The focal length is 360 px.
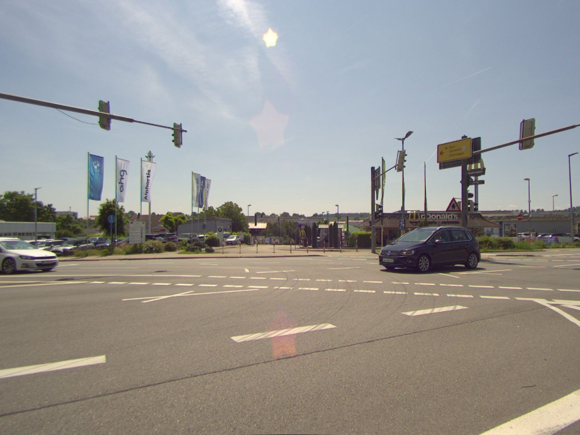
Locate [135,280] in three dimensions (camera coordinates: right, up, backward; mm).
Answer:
(-4144, -1619, -9578)

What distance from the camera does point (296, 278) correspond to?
9.89 metres

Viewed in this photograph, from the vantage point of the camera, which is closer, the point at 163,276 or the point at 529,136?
the point at 163,276

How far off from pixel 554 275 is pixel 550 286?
282 cm

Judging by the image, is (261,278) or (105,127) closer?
(261,278)

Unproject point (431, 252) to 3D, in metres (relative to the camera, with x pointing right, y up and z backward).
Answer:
(5.02, -1.20, -12.69)

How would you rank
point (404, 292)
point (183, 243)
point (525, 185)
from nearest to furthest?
point (404, 292)
point (183, 243)
point (525, 185)

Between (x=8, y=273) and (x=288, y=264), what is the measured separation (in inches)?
401

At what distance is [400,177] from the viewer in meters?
27.8

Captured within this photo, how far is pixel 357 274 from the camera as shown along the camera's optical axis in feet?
35.4

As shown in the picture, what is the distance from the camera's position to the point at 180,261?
17141mm

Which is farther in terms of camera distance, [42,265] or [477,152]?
[477,152]

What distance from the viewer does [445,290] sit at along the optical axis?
792 centimetres

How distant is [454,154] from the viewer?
1917 cm

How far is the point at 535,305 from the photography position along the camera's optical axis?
639cm

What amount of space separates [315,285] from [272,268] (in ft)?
13.3

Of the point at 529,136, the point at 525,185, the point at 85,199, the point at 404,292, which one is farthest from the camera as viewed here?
the point at 525,185

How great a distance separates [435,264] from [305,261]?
5.72 metres

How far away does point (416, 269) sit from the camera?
1207 cm

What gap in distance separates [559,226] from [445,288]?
6183 cm

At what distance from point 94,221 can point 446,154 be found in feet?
91.8

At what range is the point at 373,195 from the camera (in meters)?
26.5

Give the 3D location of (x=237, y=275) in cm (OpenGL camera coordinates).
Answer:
(-157, -165, -1057)
